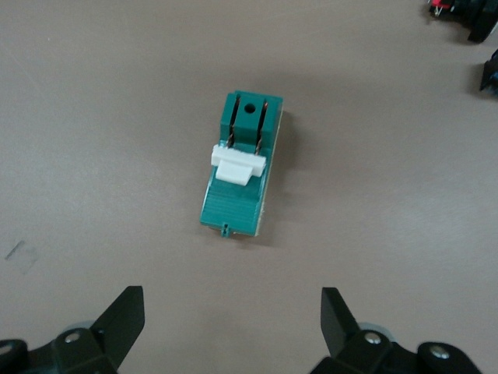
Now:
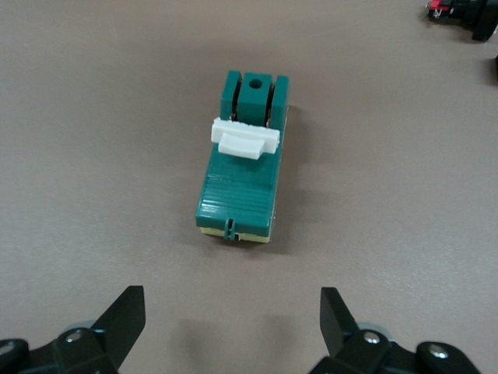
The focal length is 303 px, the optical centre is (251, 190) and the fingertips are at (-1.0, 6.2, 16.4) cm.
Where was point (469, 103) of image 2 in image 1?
[448, 112]
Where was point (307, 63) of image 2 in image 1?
[303, 65]
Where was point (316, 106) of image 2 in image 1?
[306, 111]
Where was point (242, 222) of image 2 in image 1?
[235, 227]
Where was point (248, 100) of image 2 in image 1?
[243, 124]
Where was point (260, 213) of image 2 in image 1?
[249, 221]
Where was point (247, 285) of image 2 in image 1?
[239, 269]
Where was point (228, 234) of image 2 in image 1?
[224, 233]
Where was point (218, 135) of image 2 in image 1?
[216, 160]
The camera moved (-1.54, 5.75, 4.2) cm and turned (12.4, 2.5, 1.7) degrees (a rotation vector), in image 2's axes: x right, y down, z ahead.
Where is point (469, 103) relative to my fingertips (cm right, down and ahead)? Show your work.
Same point in image 1: (448, 112)
Lens distortion: small
With the camera's turn undone = (448, 112) rotated by (-12.4, -2.5, -1.7) degrees = (422, 175)
Disparity in y = 175 − 103 = 72 px
Pixels from centre = 175 − 190 = -15 px
Depth = (focal length × move down − pixels from centre × move ahead) / disparity = (303 × 5.75 − (-15) × 4.2) / 72 = (1742.25 − (-63)) / 72 = 1805.25 / 72 = 25.1 cm
Right of the camera ≈ 18.4 cm
Down from the camera ≈ -7.3 cm
Offset = (right, down, depth) − fingertips = (18.4, -7.3, 25.1) − (-1.0, 6.2, 16.4) = (19.4, -13.5, 8.7) cm
Would the fingertips close on that exact spot? no
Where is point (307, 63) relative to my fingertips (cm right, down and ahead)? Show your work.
Same point in image 1: (303, 65)
Lens distortion: small
With the camera's turn undone = (303, 65) rotated by (-12.4, -2.5, -1.7) degrees = (284, 136)
Disparity in y = 136 − 63 = 73 px
Pixels from centre = 136 − 190 = -54 px
Depth = (focal length × move down − pixels from centre × move ahead) / disparity = (303 × 5.75 − (-54) × 4.2) / 73 = (1742.25 − (-226.8)) / 73 = 1969.05 / 73 = 27.0 cm
Right of the camera = (x − centre x) × depth / focal length = (307 − 251) × 27.0 / 303 = 5.0 cm
Down from the camera = (y − centre y) × depth / focal length = (63 − 190) × 27.0 / 303 = -11.3 cm
Offset = (right, down, depth) − fingertips = (5.0, -11.3, 27.0) − (-1.0, 6.2, 16.4) = (6.0, -17.5, 10.6) cm
Would the fingertips close on that exact spot? no
